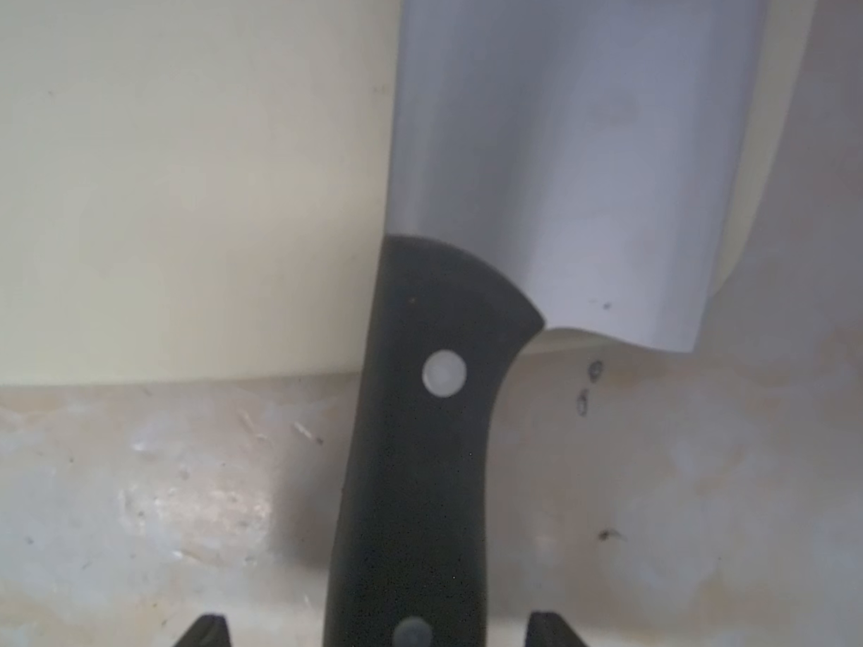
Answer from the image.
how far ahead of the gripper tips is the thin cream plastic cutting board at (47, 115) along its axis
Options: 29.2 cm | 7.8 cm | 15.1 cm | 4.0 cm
4.0 cm
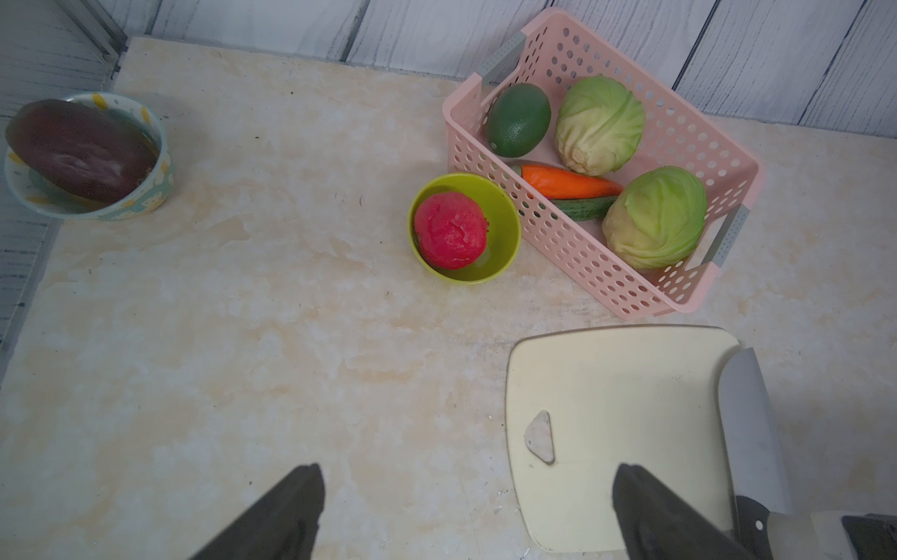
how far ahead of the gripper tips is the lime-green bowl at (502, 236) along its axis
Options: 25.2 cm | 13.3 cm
25.2 cm
